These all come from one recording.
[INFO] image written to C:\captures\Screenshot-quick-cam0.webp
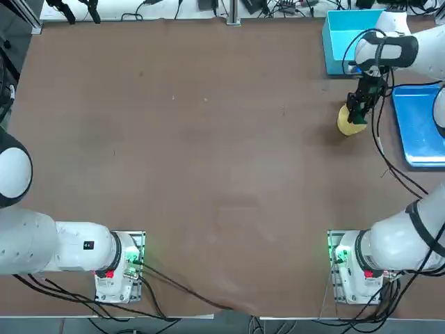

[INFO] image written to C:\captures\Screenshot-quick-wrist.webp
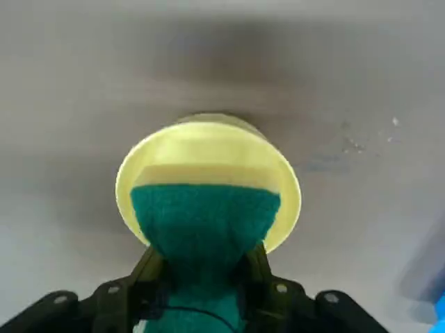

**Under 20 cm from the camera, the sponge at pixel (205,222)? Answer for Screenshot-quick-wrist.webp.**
yes

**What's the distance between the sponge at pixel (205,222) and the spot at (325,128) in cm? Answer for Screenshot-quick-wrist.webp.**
11.8 cm

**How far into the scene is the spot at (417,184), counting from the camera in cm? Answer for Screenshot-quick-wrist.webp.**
21.2 cm

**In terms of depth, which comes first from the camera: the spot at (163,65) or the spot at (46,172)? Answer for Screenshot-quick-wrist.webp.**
the spot at (163,65)

